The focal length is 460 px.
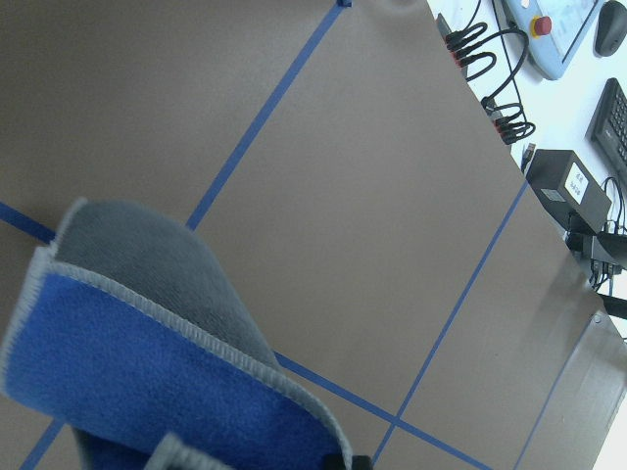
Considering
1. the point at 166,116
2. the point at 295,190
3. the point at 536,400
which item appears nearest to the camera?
the point at 166,116

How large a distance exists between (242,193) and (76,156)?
138mm

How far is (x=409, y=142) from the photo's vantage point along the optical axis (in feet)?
1.733

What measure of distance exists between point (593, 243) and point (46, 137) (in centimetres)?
98.1

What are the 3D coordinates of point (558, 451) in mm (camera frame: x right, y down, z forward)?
(516, 452, 956)

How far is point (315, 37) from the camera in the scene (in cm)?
42.9

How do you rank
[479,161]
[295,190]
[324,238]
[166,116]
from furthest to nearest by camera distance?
[479,161]
[324,238]
[295,190]
[166,116]

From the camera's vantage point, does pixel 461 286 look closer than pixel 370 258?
No

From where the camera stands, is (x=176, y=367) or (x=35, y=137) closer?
(x=176, y=367)

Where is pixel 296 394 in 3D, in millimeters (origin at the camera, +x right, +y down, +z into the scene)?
(-8, 69, 202)

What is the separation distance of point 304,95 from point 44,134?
223 mm

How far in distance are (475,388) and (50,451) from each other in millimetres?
585

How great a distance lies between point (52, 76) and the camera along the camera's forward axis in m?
0.316

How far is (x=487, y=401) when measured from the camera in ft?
2.436

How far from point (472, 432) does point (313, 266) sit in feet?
1.505

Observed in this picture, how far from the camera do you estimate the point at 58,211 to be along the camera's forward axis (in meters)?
0.333

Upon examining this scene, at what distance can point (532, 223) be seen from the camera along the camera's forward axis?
0.718 meters

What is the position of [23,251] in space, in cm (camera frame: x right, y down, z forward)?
(-20.8, 1.0, 32.5)

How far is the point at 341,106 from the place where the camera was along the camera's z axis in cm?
46.2

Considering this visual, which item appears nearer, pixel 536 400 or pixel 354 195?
pixel 354 195

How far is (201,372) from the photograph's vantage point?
204 millimetres

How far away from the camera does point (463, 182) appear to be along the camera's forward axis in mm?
599

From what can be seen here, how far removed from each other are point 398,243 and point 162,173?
29.2 centimetres
